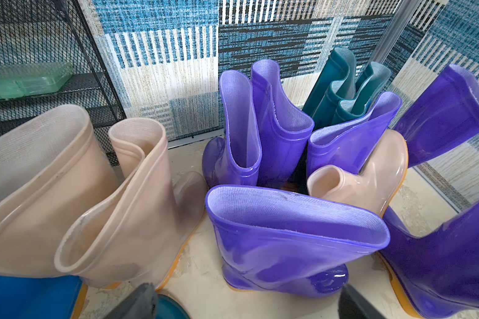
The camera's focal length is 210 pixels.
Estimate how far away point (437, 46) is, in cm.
57.4
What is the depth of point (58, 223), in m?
0.215
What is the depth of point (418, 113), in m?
0.449
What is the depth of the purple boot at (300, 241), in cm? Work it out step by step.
Actual size ~ 14.7 cm
Edges: (214, 231), (374, 251)
Size in pixels = sqrt((374 - 214)**2 + (251 - 231)**2) = 161 px
Depth = focal length * actual size / size in pixels = 210 * 14.7 / 161 = 19.2 cm
